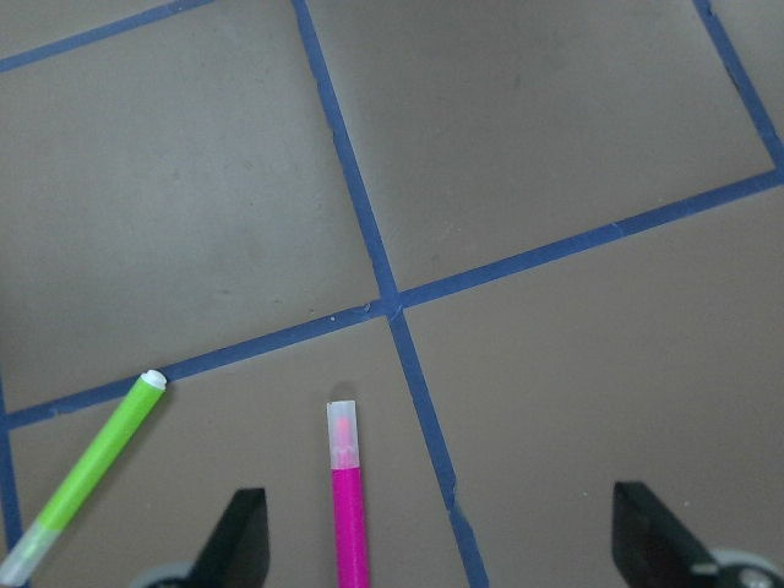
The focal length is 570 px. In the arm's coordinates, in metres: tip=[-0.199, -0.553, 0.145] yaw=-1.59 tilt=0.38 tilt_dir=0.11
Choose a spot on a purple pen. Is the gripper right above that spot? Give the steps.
Purple pen: at (341, 413)
Going straight down, the gripper lands at: (435, 478)
Error right in the picture ≈ -0.050 m
Error up in the picture ≈ 0.035 m
Picture right, in the arm's axes = (cos(yaw), sin(yaw)) = (cos(-1.59), sin(-1.59)) = (-0.019, -1.000)
Picture up, in the arm's axes = (-sin(yaw), cos(yaw)) = (1.000, -0.019)
Move = error right × picture right + error up × picture up = -0.050 × (-0.019, -1.000) + 0.035 × (1.000, -0.019) = (0.036, 0.049) m
Goal = tip + move = (-0.199, -0.553) + (0.036, 0.049) = (-0.163, -0.504) m
Length of the move = √(0.036² + 0.049²) = 0.061 m
Lined up (within 0.02 m)? 0.061 ≥ 0.02, so no
